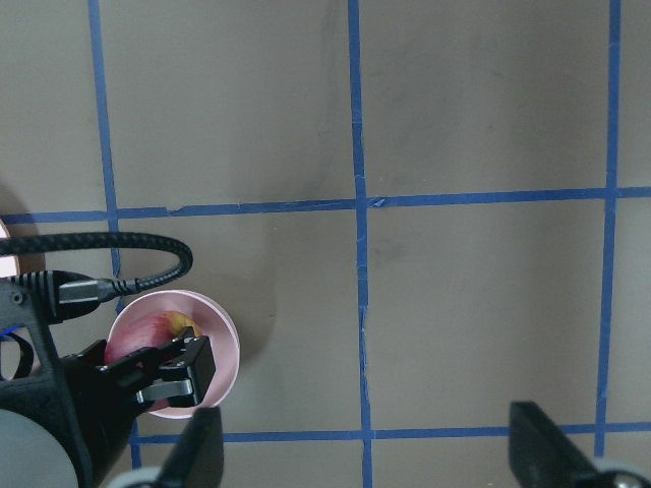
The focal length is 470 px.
The spot at [591, 407] and the spot at [109, 465]: which is further from the camera? Tell me briefly.
The more distant is the spot at [591, 407].

What's the distance between the spot at [132, 80] and the spot at [109, 465]? Tell me briefly.
It comes to 34.3 centimetres.

How much distance separates the camera from the spot at [437, 432]? Tell me briefly.
It's roughly 48.0 centimetres from the lens.

How far is the spot at [437, 432] located from the spot at [602, 425]? Tell me briefly.
roughly 16.6 centimetres

Checking: how far is the spot at [283, 222] from my camera right now? Tell me briefly.
Estimated at 45.6 centimetres.

